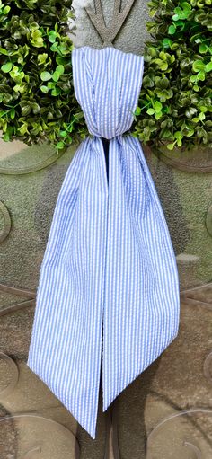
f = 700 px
Any idea how wide the striped fabric scarf seen at x=105, y=251 is? Answer in cm. Digits only.
22.0
What depth does the camera see the striped fabric scarf seen at x=105, y=251 at? Answer in cm. Digits only.
116.9
